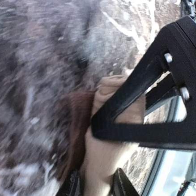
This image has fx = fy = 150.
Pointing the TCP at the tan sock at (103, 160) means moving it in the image up.
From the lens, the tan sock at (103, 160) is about 3 in away.
